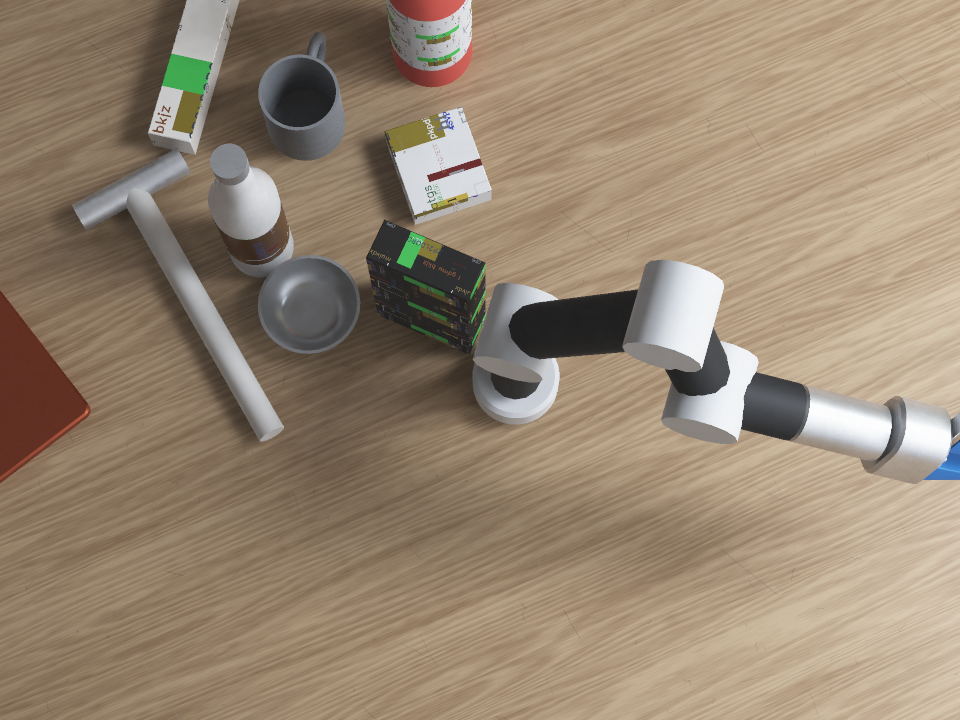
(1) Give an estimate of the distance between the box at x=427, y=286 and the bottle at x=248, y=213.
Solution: Approx. 0.17m
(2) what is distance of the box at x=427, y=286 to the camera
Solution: Approx. 1.57m
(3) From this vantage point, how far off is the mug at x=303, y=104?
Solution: Approx. 1.79m
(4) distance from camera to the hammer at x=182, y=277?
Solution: Approx. 1.73m
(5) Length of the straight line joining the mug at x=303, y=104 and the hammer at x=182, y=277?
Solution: Approx. 0.21m
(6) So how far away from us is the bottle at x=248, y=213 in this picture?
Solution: Approx. 1.60m
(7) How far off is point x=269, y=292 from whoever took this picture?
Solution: Approx. 1.73m
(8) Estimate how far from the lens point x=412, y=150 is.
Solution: Approx. 1.75m
